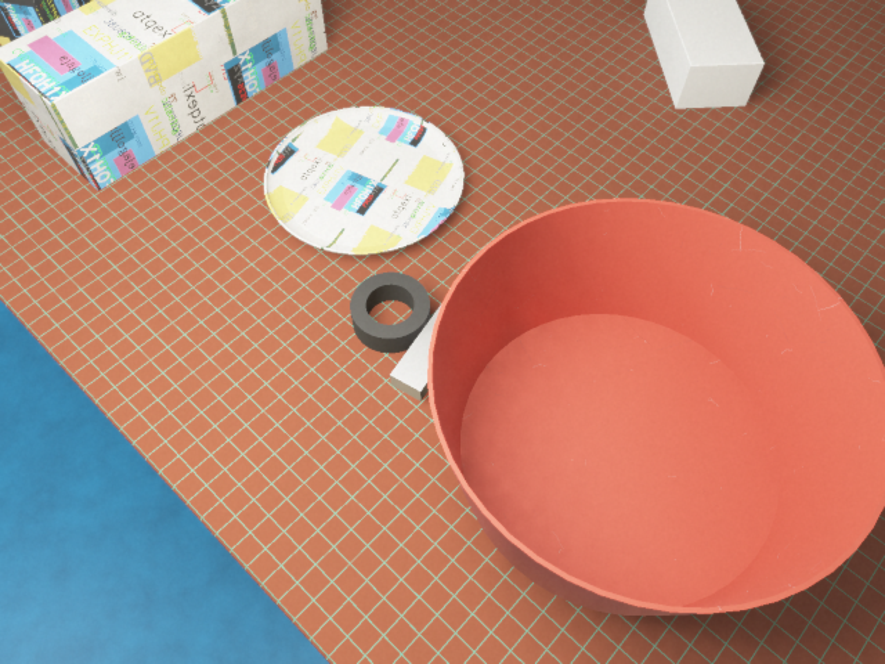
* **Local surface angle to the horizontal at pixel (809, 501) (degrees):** 80°
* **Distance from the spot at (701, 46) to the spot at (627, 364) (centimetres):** 28.7 cm
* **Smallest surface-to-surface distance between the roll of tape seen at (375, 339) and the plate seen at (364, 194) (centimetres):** 2.4 cm
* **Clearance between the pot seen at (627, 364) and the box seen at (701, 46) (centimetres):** 20.8 cm
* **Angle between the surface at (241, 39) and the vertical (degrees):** 0°
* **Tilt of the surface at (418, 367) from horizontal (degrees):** 0°
